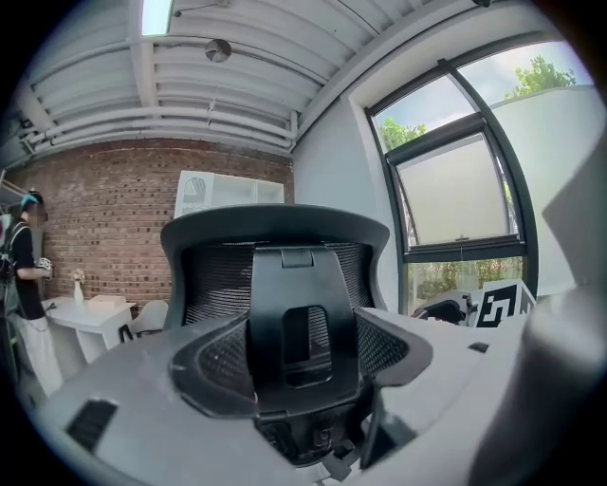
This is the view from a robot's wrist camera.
- What is the distance between the camera and the surface at column 435, row 254?
(1) 1.411 m (2) 2.527 m (3) 4.525 m (4) 0.788 m
- 4
- What is the distance between the camera and the surface at column 398, row 203?
(1) 3.441 m (2) 1.049 m (3) 1.900 m
- 2
- What is the distance between the camera and the surface at column 397, row 196?
(1) 2.010 m (2) 1.052 m
- 2
- What is the distance between the camera and the surface at column 270, row 185?
(1) 2.934 m (2) 0.723 m (3) 1.457 m
- 3
- What is the distance between the camera and the surface at column 229, row 180?
(1) 5.934 m (2) 1.237 m (3) 12.997 m (4) 2.709 m
- 2
- What is the distance between the camera and the surface at column 376, row 148?
(1) 1.105 m (2) 0.187 m (3) 0.611 m (4) 0.338 m
- 1
- How far is the surface at column 396, row 249 from me, looking through this camera?
(1) 1.031 m (2) 0.505 m (3) 2.104 m
- 1
- how far is the surface at column 229, row 180 from the surface at column 376, row 148 in real life
(1) 2.060 m (2) 3.029 m (3) 1.401 m (4) 4.453 m
- 3
